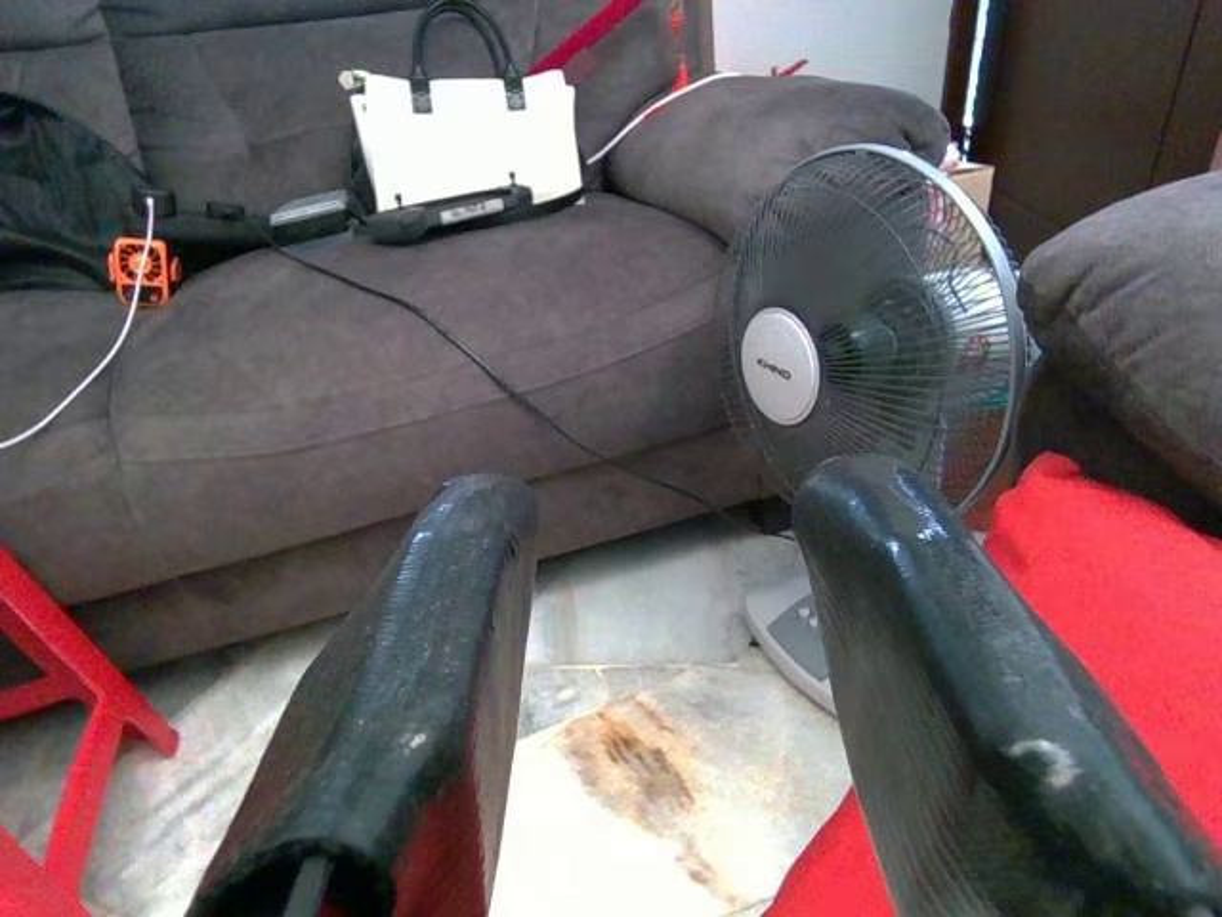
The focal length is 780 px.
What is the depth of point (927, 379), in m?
0.61
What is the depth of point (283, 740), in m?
0.06
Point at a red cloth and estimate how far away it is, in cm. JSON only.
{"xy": [1127, 583], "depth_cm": 36.8}
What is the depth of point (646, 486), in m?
0.94
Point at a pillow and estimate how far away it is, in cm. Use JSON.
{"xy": [1117, 295], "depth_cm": 40.2}
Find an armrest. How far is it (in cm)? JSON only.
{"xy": [715, 151], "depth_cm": 90.3}
